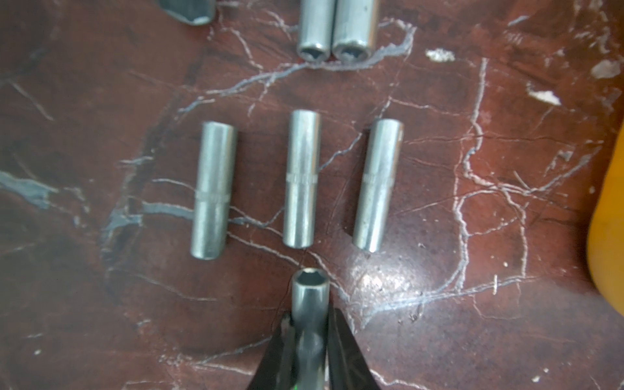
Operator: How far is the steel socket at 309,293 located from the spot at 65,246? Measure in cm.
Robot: 9.7 centimetres.
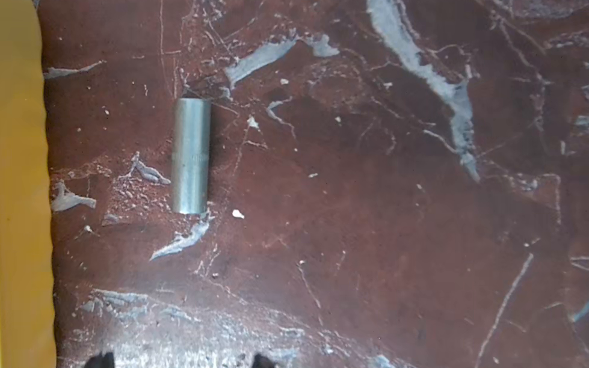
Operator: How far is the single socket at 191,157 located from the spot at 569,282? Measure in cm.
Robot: 16.1 centimetres.
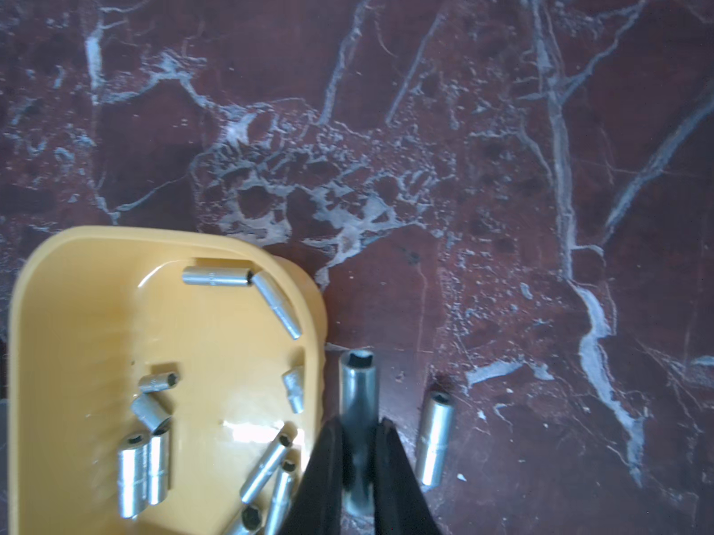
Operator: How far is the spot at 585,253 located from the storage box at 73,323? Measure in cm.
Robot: 30.3 centimetres.
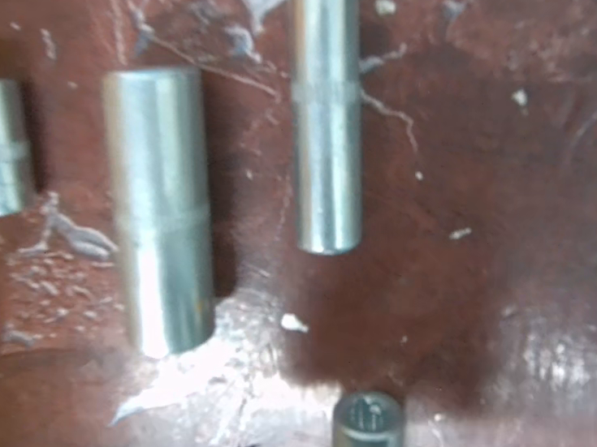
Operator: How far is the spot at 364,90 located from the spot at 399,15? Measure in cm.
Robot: 1.4 centimetres.
